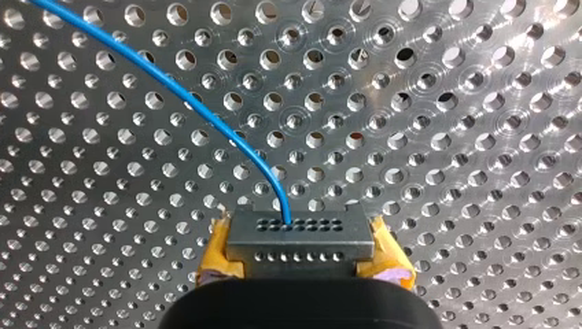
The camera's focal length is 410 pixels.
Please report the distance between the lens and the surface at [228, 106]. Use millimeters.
approx. 205mm
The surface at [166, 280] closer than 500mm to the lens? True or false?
true
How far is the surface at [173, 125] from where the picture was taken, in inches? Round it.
approx. 8in
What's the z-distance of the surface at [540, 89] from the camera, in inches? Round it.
approx. 7in
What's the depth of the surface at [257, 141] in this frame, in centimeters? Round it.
approx. 21cm
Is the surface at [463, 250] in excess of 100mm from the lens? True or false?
true
